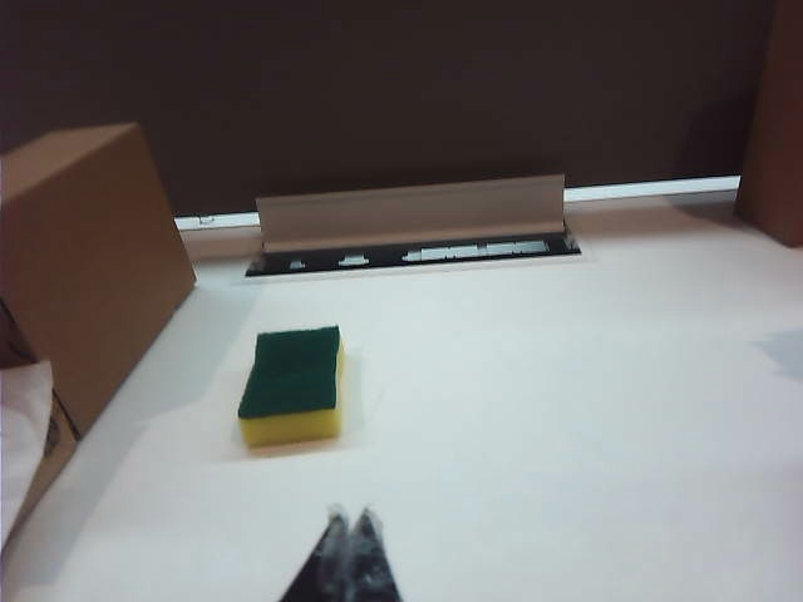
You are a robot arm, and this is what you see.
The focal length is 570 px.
What is the depth value of the sponge?
1. 0.709 m 2. 2.109 m 3. 1.223 m 4. 0.411 m
-> 4
How wide is the sponge, for grasping purposes?
1. 0.069 m 2. 0.125 m
-> 1
